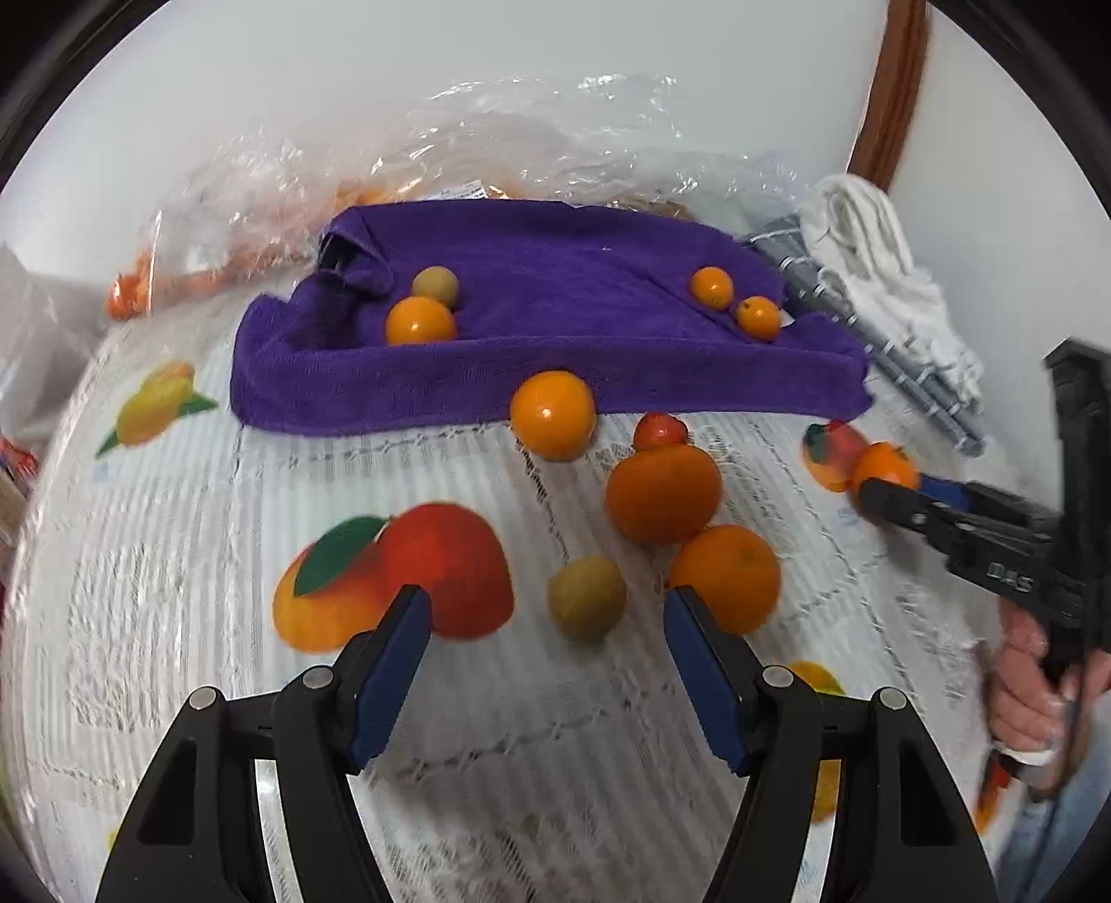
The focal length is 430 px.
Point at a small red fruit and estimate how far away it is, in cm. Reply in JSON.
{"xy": [660, 431], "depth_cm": 16.5}
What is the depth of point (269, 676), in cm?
10.3
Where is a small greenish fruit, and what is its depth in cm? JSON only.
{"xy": [587, 596], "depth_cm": 11.9}
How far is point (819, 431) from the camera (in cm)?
21.8
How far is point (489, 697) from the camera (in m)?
0.114
